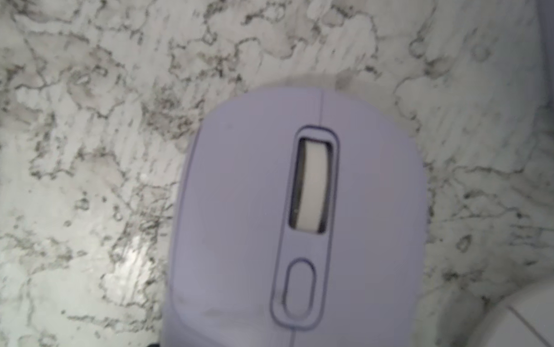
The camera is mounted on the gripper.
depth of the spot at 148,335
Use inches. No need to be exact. 4
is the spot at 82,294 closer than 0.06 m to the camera No.
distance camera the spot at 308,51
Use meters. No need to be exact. 0.09
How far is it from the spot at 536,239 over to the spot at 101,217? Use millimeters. 132
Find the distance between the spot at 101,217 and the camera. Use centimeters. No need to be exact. 9
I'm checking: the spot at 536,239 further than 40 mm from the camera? Yes.
